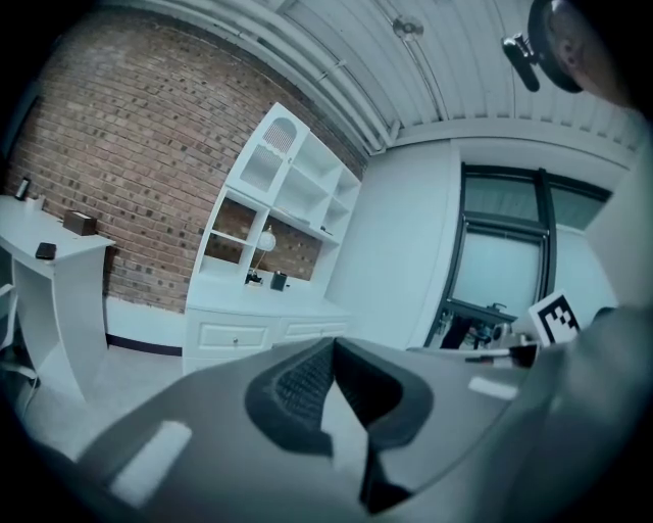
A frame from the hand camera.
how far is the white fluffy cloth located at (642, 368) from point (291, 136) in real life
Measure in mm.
The camera can't see the white fluffy cloth from here.
Order point (399, 222) and the small lamp by distance to the camera: which is closest?
The small lamp
Distance, point (401, 291) to point (391, 304) (mm)?
140 mm
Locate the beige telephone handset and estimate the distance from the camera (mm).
I can't see the beige telephone handset here.
Give the pixel coordinates of a dark box.
(278, 281)
Estimate depth: point (393, 130). Measure in mm.
1410 mm
